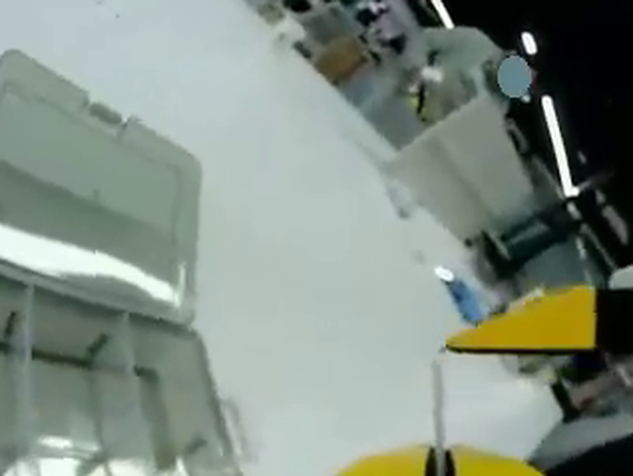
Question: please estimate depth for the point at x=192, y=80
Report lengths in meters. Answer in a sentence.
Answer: The camera is separated from the point at x=192, y=80 by 0.525 meters.

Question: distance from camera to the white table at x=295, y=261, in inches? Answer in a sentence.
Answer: Looking through the camera, the white table at x=295, y=261 is about 19.1 inches away.

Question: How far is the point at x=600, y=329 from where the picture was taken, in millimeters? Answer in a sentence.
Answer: The range from the camera to the point at x=600, y=329 is 106 millimeters.

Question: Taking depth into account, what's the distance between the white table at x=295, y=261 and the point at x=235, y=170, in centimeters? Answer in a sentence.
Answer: A string stretched from the white table at x=295, y=261 to the point at x=235, y=170 would measure 13.0 centimeters.

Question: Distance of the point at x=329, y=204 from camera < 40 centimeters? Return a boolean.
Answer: false

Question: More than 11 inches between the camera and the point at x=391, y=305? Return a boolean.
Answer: true

